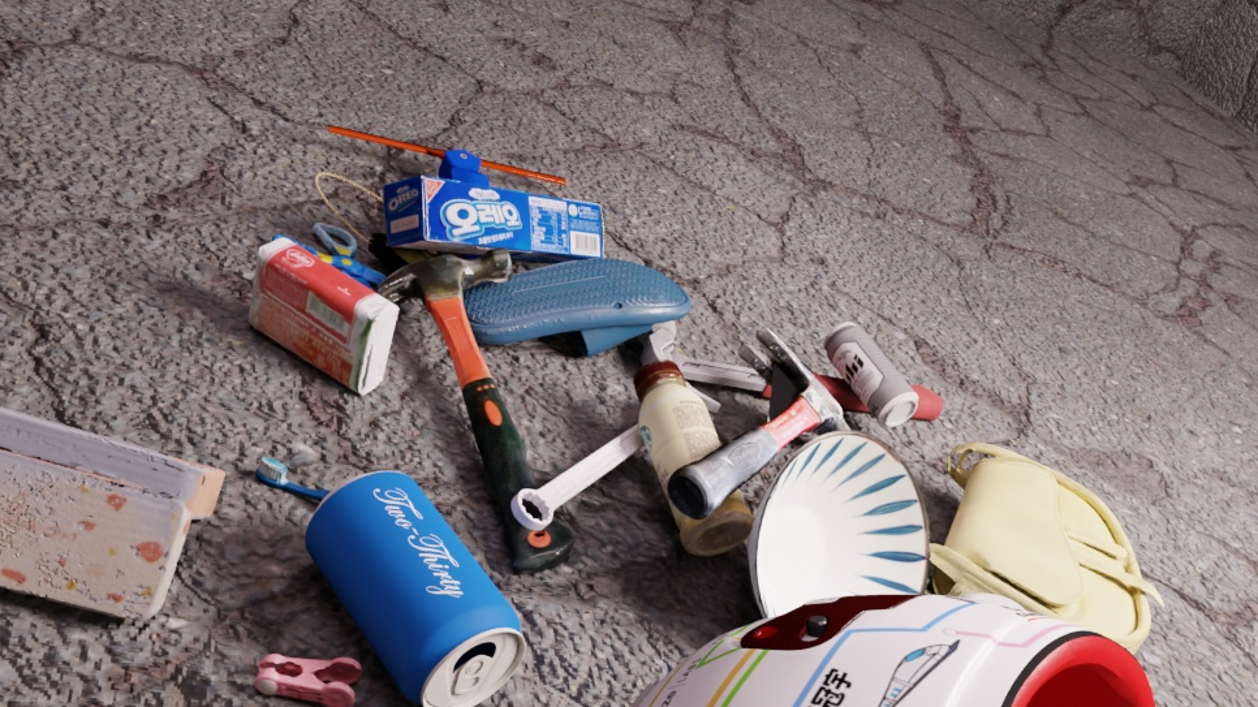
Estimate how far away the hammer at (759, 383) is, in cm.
113.1
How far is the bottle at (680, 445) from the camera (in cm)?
92.9
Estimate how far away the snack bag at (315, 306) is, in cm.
91.1
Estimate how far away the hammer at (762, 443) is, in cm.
93.0
